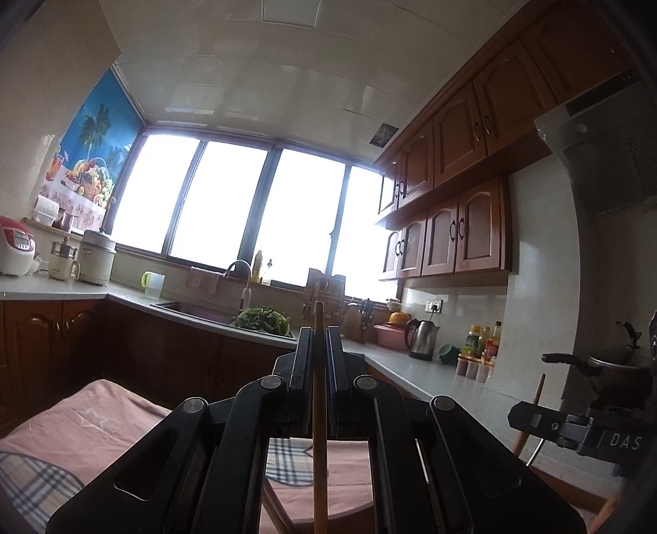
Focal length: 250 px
the surface at (347, 388) vs the pink basin seen at (388, 335) nearer: the surface at (347, 388)
more remote of the surface at (229, 114) and the surface at (464, 423): the surface at (229, 114)
depth diff the surface at (165, 210) - the surface at (341, 102): 40 cm
depth to the surface at (304, 351): 10 cm
distance from the pink basin seen at (388, 335) to the surface at (402, 277): 39 cm
the surface at (402, 277) distance to camera: 158 cm
distance between the surface at (341, 102) and the surface at (347, 388): 179 cm
